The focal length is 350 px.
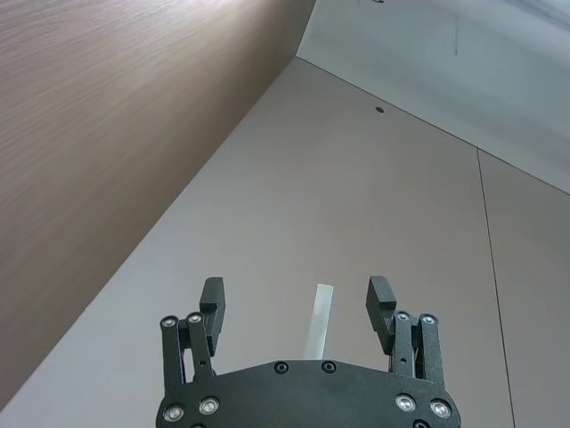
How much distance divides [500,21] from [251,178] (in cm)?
61.9

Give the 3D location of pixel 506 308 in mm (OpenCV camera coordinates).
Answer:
(365, 153, 570)

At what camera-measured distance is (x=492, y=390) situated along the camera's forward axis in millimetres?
467

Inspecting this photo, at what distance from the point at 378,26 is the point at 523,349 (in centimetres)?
71.1

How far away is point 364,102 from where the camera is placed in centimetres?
87.7

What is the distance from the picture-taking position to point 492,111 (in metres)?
0.845

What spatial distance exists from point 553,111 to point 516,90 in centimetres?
10.0

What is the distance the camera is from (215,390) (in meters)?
0.120

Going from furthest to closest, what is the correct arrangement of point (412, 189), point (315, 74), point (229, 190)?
1. point (315, 74)
2. point (412, 189)
3. point (229, 190)

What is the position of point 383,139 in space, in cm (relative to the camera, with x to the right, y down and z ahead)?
(22.4, -17.2, 79.0)

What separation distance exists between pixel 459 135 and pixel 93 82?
889 millimetres

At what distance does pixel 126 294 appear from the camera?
1.321 ft

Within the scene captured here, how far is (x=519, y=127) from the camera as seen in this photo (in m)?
0.849

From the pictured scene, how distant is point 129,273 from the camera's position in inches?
16.51

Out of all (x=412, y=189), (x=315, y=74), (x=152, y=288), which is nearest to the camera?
(x=152, y=288)

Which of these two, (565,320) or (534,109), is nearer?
(565,320)

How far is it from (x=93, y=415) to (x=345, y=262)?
0.359 meters

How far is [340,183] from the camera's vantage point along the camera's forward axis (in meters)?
0.647

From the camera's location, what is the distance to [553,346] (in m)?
0.546

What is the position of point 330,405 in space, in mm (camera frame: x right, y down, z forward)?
(15, 60, 111)

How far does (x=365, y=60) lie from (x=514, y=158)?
1.527 feet

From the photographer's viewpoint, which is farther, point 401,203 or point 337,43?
point 337,43

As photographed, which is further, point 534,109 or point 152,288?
point 534,109
